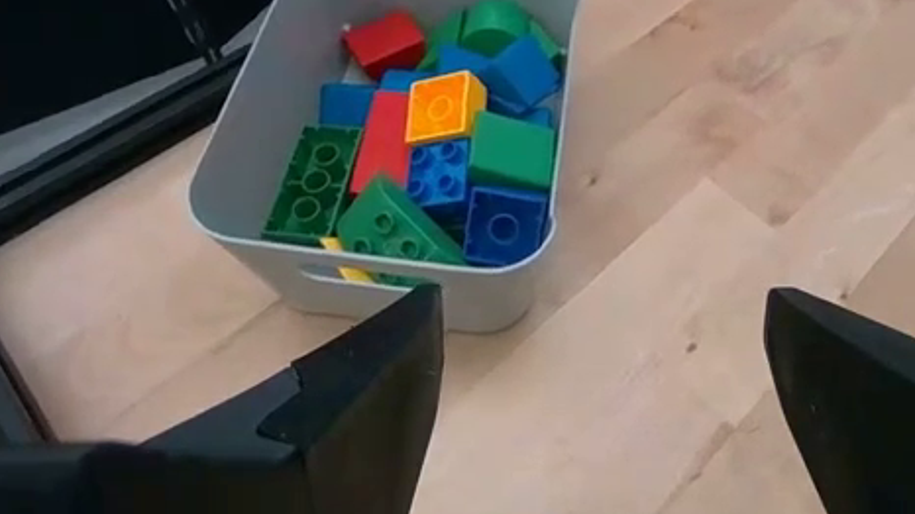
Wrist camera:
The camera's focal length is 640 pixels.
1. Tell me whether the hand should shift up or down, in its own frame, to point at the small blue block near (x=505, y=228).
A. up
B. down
B
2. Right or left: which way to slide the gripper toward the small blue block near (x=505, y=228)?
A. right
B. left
B
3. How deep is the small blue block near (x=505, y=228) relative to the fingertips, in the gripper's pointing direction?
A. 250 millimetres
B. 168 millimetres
B
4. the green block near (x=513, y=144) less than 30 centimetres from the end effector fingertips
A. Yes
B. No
A
